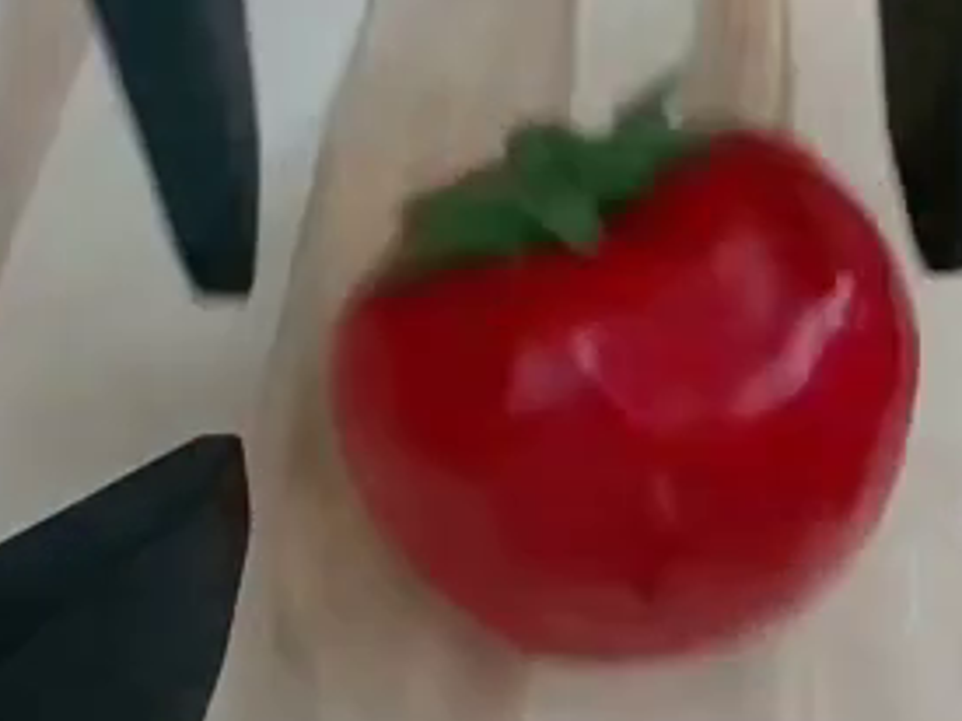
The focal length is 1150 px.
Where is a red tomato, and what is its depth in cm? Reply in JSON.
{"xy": [624, 411], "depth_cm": 11.0}
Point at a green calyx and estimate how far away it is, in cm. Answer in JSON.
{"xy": [529, 204], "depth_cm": 11.6}
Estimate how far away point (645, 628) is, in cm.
12.0
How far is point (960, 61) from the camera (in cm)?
10.1
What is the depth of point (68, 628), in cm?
7.3
